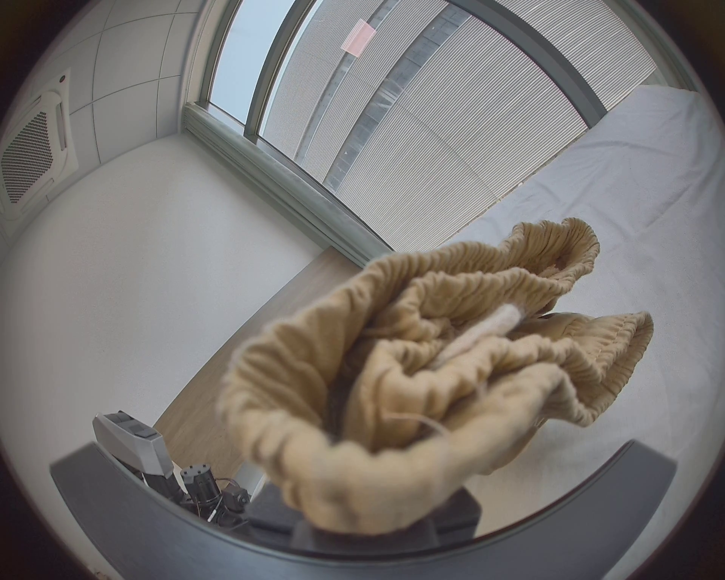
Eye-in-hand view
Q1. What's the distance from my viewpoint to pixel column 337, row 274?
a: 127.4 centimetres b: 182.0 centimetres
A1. a

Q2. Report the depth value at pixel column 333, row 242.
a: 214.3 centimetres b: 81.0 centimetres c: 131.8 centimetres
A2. c

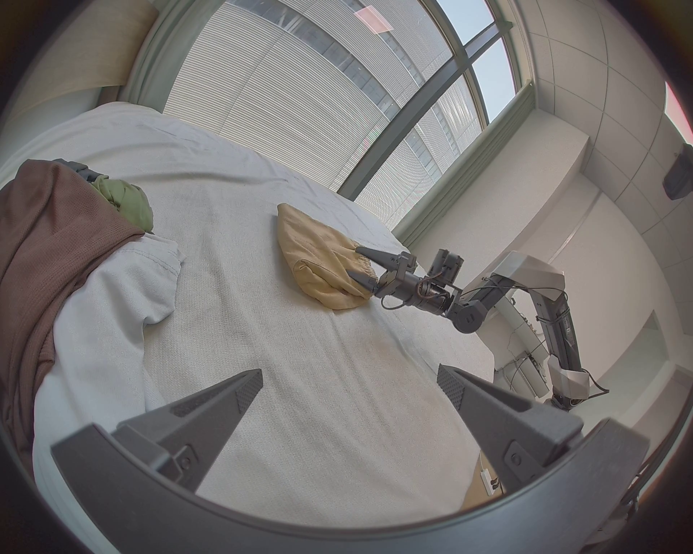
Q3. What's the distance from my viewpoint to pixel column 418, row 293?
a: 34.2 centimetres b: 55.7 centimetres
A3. a

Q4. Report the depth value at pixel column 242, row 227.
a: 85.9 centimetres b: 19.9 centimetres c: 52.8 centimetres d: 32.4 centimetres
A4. d

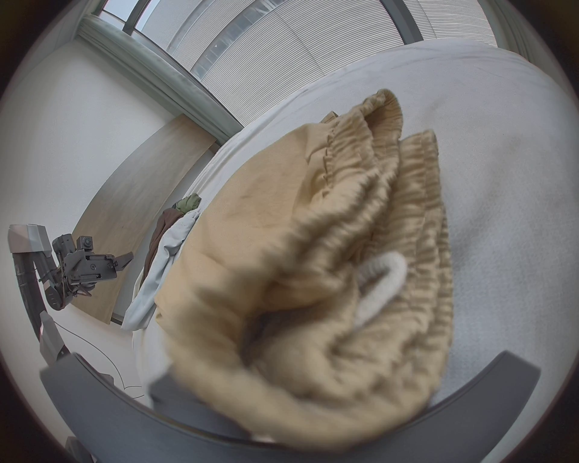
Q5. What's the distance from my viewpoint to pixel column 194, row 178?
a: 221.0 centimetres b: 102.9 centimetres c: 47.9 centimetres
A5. b

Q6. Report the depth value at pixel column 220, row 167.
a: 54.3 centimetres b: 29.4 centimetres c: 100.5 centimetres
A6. a

